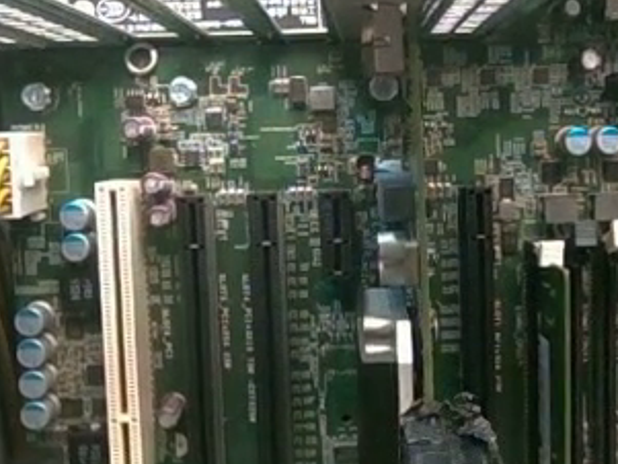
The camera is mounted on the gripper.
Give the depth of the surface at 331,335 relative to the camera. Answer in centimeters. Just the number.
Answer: 24.5
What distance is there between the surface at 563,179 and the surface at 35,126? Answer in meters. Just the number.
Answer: 0.155
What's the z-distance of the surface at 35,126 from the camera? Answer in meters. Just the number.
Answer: 0.242
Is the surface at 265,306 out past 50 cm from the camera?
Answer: nope
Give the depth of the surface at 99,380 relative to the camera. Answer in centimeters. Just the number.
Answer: 25.0
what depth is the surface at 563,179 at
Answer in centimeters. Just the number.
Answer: 23.5
